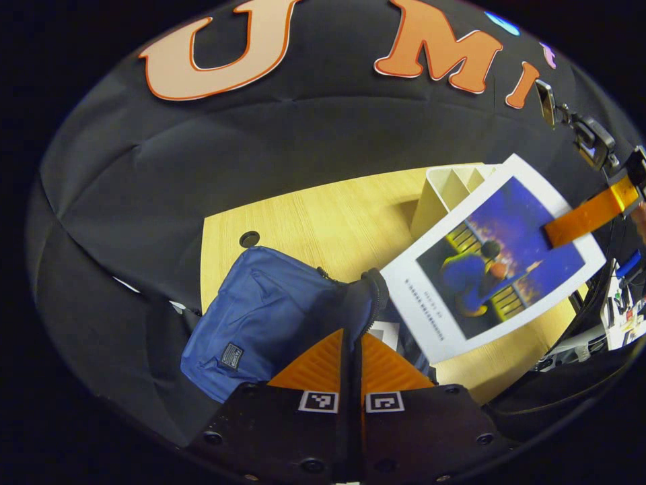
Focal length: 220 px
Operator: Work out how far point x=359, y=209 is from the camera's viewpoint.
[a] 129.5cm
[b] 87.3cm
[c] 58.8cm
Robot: c
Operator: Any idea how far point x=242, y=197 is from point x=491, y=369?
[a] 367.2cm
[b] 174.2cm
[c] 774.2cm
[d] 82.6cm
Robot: d
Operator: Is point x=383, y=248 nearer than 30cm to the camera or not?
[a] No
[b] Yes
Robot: a
